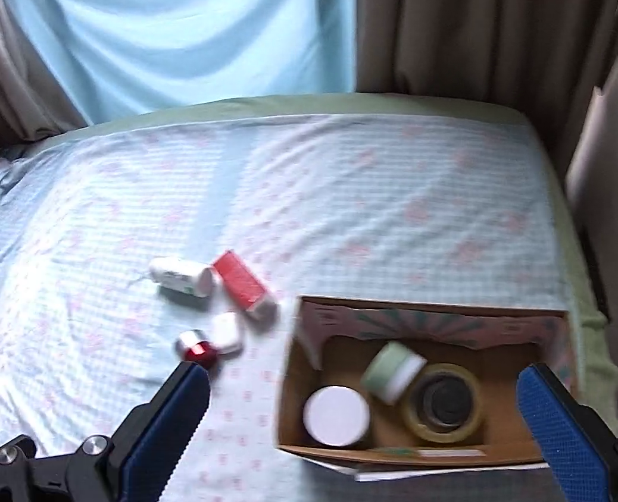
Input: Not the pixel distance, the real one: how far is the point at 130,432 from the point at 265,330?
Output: roughly 42.5 centimetres
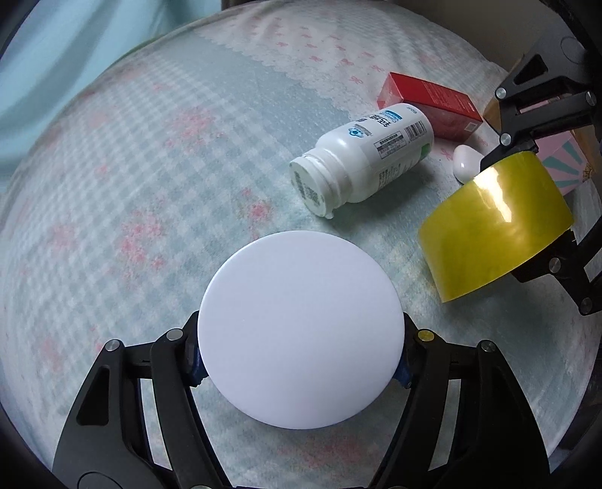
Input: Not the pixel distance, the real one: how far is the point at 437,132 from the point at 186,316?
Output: roughly 29.4 centimetres
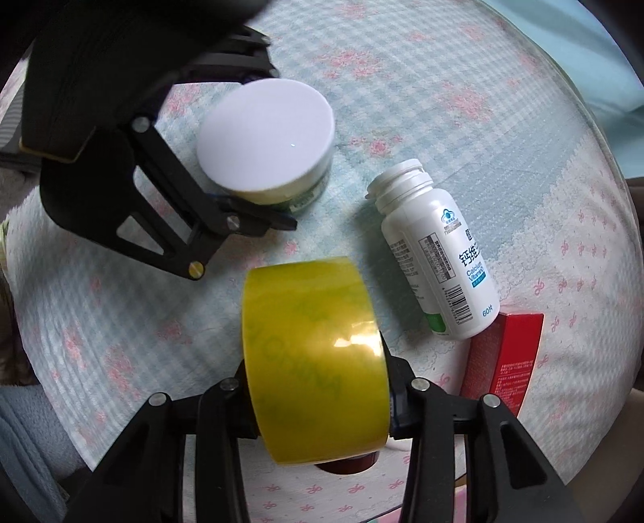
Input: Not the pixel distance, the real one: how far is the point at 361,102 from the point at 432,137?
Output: roughly 5.8 centimetres
